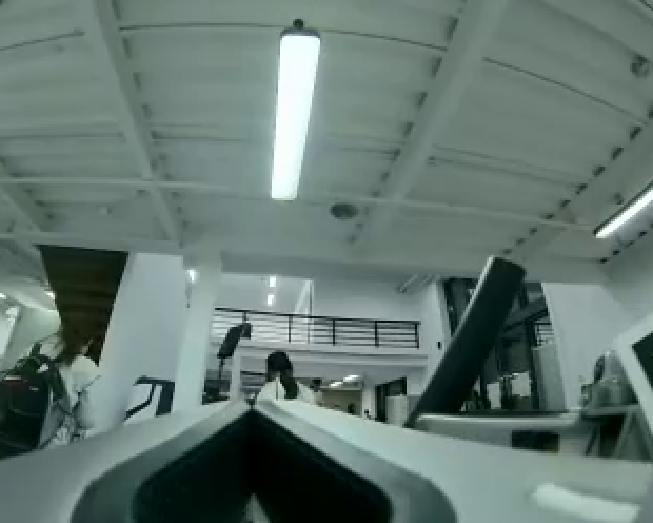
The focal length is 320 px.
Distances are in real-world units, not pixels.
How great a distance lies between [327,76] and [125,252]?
114.22 inches

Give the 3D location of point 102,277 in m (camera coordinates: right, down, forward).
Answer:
(-2.632, 0.227, 3.161)

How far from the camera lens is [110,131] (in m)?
1.84

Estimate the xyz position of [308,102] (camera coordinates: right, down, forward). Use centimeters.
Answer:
(-6.4, -79.2, 148.7)

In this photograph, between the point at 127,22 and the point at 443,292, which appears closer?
the point at 127,22

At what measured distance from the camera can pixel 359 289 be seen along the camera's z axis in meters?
7.62

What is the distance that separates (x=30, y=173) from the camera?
2058 millimetres

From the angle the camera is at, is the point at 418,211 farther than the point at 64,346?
Yes

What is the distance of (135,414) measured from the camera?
2.52 metres

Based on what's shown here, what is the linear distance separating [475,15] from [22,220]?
425.3cm

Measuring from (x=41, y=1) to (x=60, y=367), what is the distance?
6.435 feet

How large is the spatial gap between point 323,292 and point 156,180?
18.247ft

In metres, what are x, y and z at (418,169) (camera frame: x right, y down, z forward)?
(0.635, -0.610, 2.148)

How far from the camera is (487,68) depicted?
167.3 cm

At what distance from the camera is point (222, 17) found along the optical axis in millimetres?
1291

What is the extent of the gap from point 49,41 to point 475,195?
132.79 inches

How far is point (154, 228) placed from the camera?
9.408 ft

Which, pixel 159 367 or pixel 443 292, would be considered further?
pixel 443 292

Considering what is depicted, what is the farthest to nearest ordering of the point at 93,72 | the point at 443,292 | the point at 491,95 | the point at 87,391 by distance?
the point at 443,292, the point at 491,95, the point at 93,72, the point at 87,391

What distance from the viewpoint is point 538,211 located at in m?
3.04

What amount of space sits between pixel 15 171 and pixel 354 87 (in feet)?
10.06

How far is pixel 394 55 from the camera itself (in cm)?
159.1

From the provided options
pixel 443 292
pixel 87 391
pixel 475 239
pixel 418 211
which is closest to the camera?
pixel 87 391
